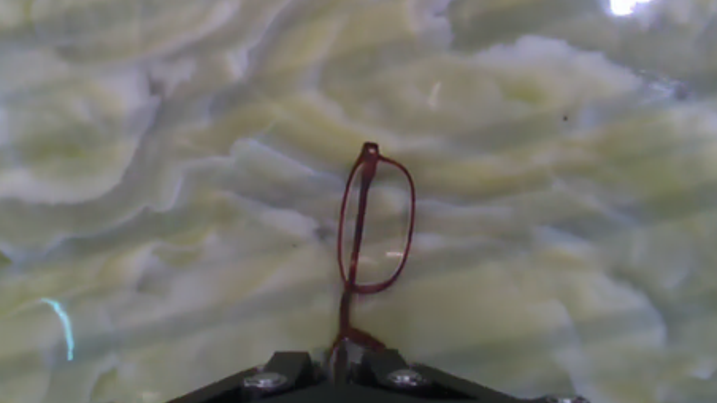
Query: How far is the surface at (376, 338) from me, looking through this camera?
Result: 276mm
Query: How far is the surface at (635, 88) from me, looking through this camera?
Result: 252mm
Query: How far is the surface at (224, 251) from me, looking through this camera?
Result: 271mm
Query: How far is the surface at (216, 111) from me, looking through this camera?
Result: 259mm
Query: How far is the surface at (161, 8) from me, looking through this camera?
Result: 251mm
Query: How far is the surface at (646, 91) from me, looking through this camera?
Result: 252mm
